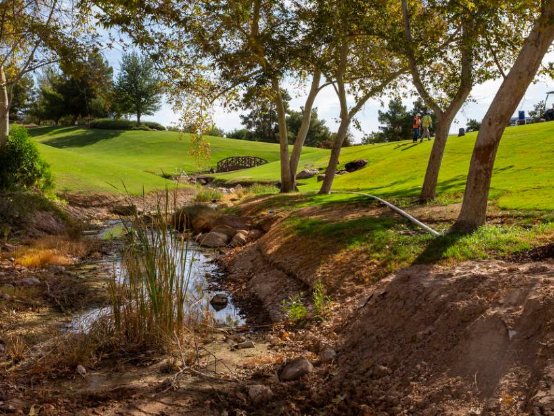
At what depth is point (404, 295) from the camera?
690 cm

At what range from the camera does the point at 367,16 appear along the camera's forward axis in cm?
1483

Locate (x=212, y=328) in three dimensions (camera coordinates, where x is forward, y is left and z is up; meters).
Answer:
(7.46, 0.94, -1.77)

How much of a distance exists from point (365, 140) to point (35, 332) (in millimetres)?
71122

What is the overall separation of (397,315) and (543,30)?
537cm

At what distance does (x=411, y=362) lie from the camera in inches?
220

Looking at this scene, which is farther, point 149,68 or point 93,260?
point 149,68

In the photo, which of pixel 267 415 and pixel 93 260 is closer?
pixel 267 415

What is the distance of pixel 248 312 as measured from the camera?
9357 mm

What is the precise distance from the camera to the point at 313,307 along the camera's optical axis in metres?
8.31

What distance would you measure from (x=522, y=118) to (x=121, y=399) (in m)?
44.0

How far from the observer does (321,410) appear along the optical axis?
5332 mm

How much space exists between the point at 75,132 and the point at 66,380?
229 ft

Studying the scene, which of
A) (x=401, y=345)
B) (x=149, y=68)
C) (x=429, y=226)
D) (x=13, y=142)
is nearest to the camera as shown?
(x=401, y=345)

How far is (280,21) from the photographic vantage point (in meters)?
18.4

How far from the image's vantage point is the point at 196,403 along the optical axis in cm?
527

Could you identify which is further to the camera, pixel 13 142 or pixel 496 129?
pixel 13 142

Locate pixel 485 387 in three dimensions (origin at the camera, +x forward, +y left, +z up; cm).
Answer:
(459, -192, -164)

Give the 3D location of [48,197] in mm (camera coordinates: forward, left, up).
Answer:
(20879, 9280, 414)

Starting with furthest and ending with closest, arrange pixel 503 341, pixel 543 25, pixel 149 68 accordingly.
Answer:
pixel 149 68 → pixel 543 25 → pixel 503 341

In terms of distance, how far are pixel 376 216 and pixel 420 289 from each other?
6358 mm

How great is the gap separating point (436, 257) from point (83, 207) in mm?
20321

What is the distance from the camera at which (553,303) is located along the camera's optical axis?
4982 mm
